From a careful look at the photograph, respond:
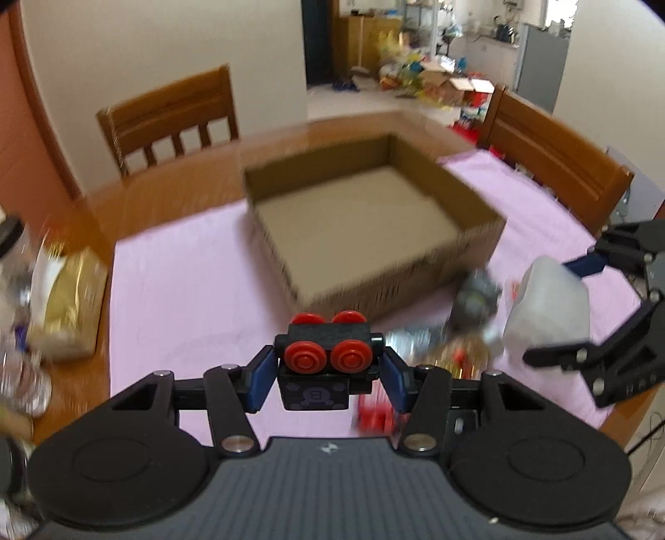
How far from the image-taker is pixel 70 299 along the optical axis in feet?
0.886

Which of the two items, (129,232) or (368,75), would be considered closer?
(129,232)

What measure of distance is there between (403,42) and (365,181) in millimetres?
3882

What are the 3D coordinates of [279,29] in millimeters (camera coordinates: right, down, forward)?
(-312, -1583, 1471)

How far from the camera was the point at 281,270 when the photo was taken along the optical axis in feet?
0.907

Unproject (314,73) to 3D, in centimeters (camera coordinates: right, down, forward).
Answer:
(-18.4, -266.0, 335.7)

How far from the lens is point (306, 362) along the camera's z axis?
125 millimetres

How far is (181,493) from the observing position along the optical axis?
0.041 metres

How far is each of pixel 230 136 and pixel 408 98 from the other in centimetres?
279.6

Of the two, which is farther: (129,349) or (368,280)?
(129,349)

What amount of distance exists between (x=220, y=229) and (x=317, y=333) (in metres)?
0.320

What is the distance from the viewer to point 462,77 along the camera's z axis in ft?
8.777

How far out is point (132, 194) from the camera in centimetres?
48.6

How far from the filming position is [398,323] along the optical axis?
31.0cm

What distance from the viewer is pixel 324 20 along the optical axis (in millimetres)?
2880

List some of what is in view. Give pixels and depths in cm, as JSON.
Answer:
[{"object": "black toy car", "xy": [326, 361], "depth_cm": 12.8}]

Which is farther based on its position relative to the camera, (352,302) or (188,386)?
(352,302)

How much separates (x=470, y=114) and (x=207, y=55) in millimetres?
1691
